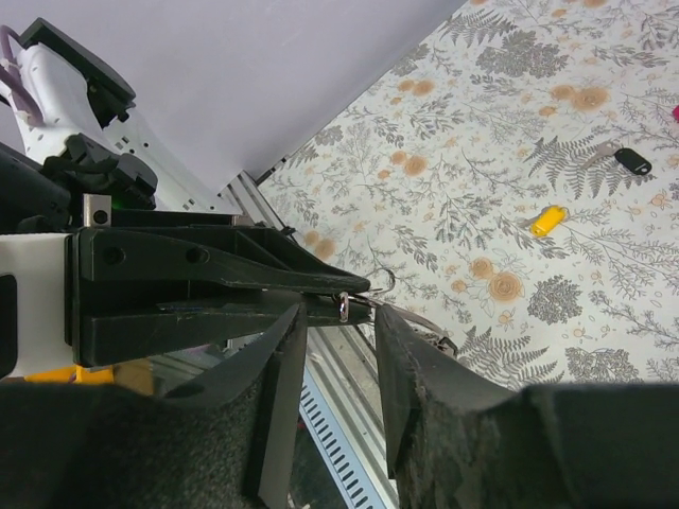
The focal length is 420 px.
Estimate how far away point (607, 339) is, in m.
0.444
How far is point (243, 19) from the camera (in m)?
0.710
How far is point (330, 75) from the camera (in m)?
0.856
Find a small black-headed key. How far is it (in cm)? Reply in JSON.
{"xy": [628, 158], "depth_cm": 52.2}
